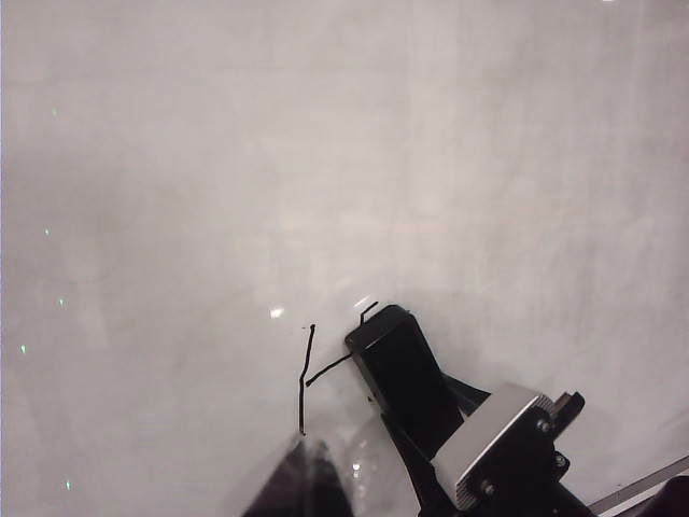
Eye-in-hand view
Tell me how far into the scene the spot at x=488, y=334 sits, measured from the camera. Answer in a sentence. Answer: Judging by eye, the spot at x=488, y=334 is 42.0 centimetres from the camera.
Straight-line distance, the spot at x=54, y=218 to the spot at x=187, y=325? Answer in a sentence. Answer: The real-world distance between the spot at x=54, y=218 and the spot at x=187, y=325 is approximately 9.5 centimetres.
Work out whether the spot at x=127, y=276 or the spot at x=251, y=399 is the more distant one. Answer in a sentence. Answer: Of the spot at x=127, y=276 and the spot at x=251, y=399, the one sitting further away is the spot at x=251, y=399.
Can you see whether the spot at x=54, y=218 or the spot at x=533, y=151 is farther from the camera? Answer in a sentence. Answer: Looking at the spot at x=54, y=218 and the spot at x=533, y=151, the one further back is the spot at x=533, y=151.
